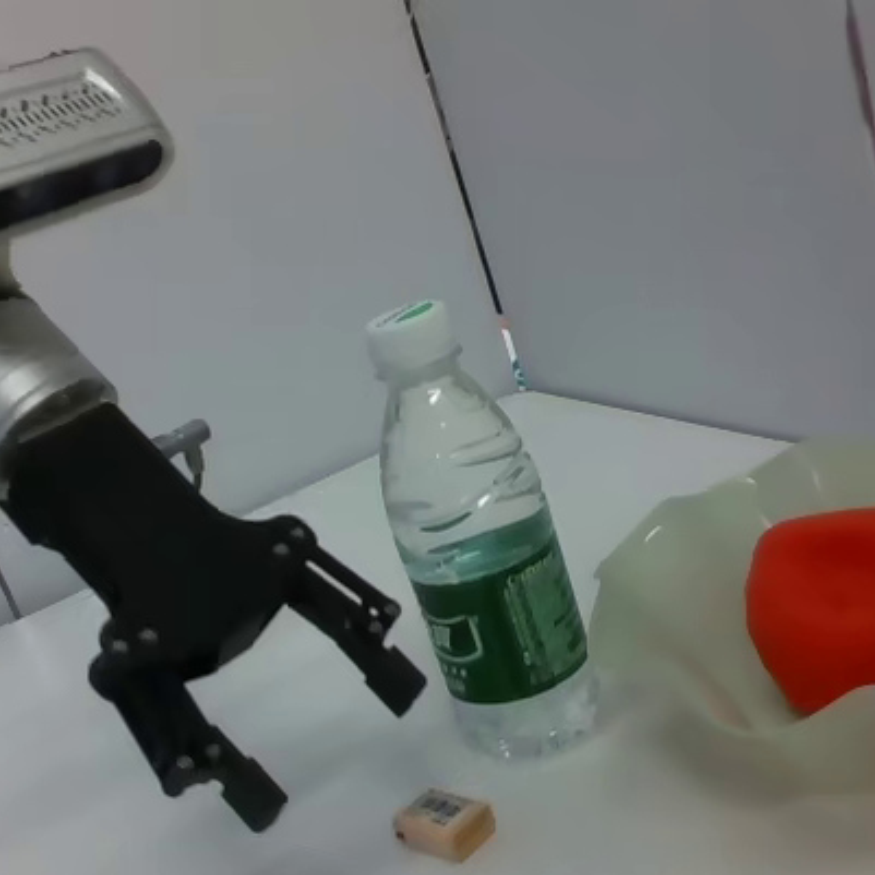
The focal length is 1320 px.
Input: For a two-finger grasp, how wide is the eraser? Use a full sentence.
Output: The real-world width of the eraser is close to 0.9 inches.
Input: Length of the eraser? Use a full sentence.
Output: A ruler laid along the eraser would read about 1.4 inches.
Input: Need depth of the eraser from the camera. Use a full sentence.
Output: The picture puts the eraser at a depth of 18.6 inches.
